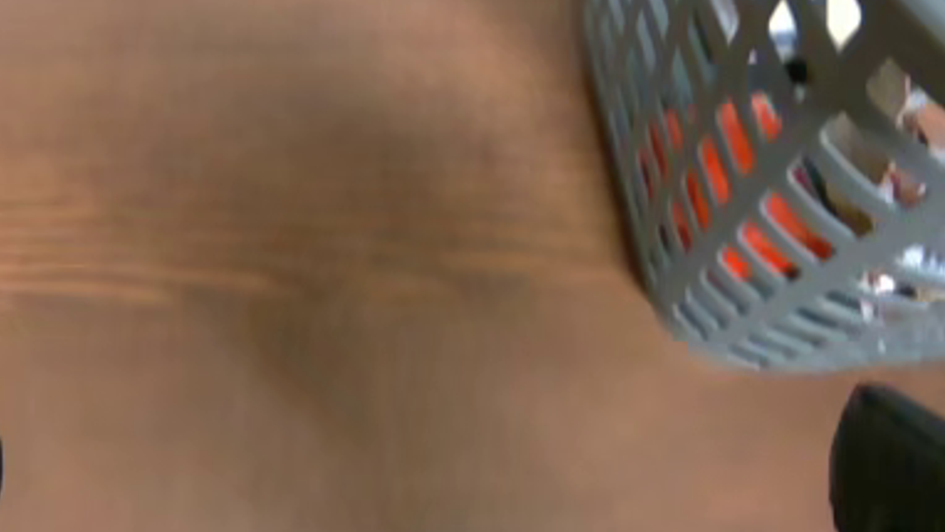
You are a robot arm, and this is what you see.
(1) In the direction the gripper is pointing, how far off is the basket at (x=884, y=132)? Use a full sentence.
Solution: Ignoring sideways offset, the basket at (x=884, y=132) is ahead of the fingertips along the approach axis by 91mm.
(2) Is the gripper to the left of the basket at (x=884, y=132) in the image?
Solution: Yes
